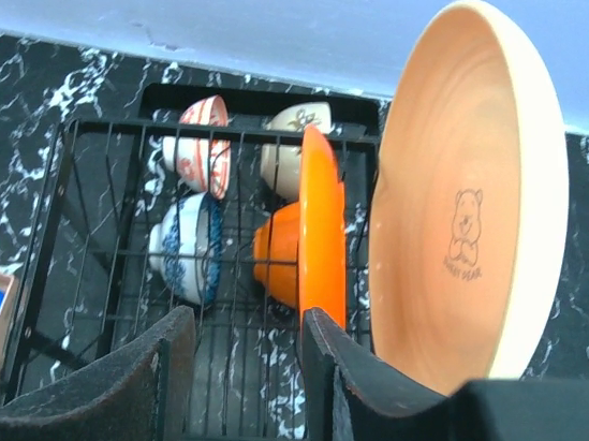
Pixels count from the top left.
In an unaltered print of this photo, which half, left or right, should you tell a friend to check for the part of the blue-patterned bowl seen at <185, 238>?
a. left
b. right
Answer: a.
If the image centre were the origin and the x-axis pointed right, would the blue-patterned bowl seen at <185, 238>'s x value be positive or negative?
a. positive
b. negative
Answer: b.
